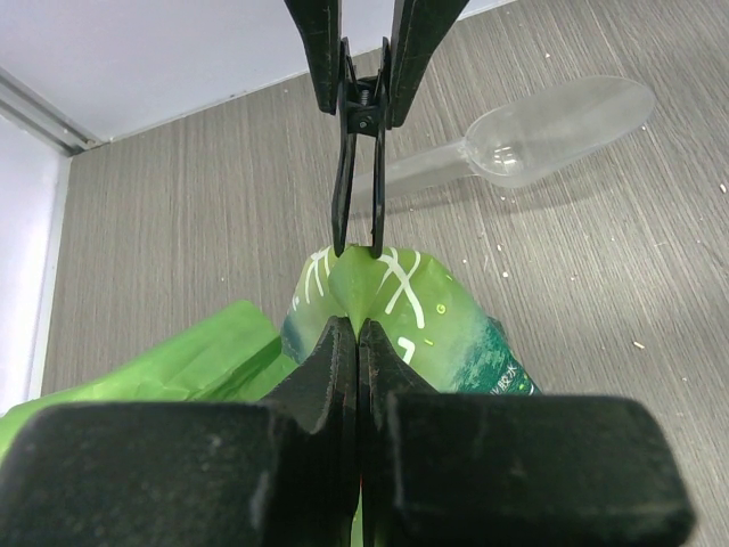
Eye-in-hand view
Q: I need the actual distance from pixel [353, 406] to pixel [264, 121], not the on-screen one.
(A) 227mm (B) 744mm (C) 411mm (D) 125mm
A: (C)
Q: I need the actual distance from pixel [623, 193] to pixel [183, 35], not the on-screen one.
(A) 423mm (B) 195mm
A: (A)
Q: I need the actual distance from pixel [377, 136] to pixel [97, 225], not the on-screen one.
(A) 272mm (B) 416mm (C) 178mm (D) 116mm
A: (B)
